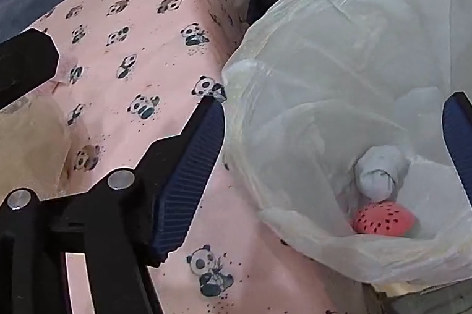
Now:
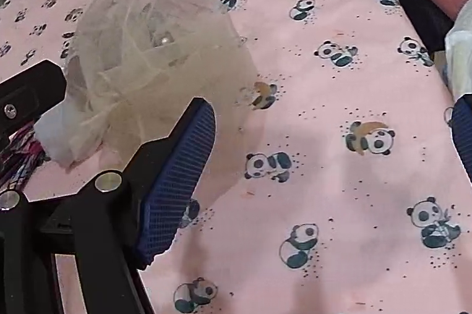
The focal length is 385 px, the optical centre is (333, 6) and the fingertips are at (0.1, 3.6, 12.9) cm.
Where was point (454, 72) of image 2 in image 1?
[228, 108]
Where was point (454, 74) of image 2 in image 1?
[228, 110]
